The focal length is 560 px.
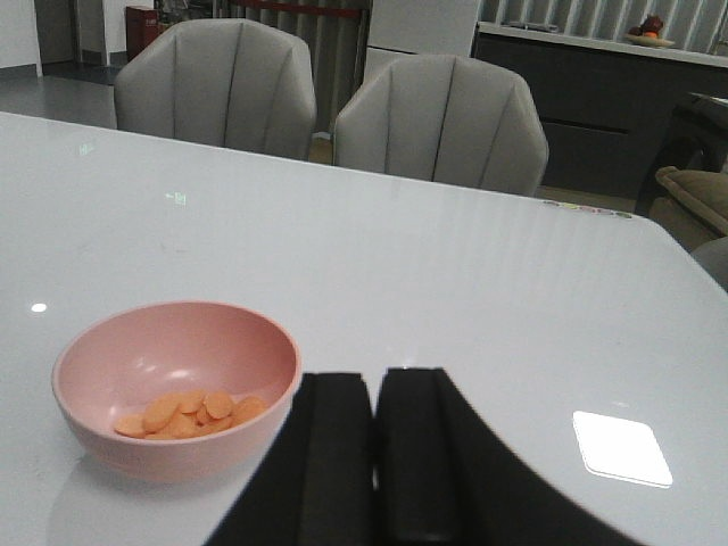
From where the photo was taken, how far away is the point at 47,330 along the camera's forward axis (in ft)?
1.42

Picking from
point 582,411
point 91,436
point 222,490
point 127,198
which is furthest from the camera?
point 127,198

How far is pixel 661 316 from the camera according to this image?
581mm

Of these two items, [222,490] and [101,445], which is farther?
[222,490]

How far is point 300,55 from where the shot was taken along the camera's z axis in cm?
131.8

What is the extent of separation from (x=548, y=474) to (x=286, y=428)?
312 mm

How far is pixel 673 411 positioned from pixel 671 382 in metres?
0.04

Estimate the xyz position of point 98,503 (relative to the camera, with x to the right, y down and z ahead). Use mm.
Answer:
(-140, 130, 301)

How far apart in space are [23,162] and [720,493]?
83.8 centimetres

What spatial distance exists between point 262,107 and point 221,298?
0.93 m

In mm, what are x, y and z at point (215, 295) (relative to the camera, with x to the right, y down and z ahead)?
(-131, 32, 508)

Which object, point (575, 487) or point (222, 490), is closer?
point (222, 490)

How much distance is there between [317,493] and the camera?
8.4 cm

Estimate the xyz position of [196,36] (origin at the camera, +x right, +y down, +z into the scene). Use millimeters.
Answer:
(-388, -526, 1331)

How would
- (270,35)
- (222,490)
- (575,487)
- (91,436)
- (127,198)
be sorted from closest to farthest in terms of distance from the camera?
1. (91,436)
2. (222,490)
3. (575,487)
4. (127,198)
5. (270,35)

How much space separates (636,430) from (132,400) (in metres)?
0.35

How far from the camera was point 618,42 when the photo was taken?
9.277 ft

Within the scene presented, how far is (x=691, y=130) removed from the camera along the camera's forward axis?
178.5cm

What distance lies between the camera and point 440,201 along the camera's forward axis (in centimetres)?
82.3

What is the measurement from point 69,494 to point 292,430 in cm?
27.0

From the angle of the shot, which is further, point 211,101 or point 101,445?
point 211,101

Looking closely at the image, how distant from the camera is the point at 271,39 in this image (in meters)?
1.33

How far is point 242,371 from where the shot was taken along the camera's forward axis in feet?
1.25
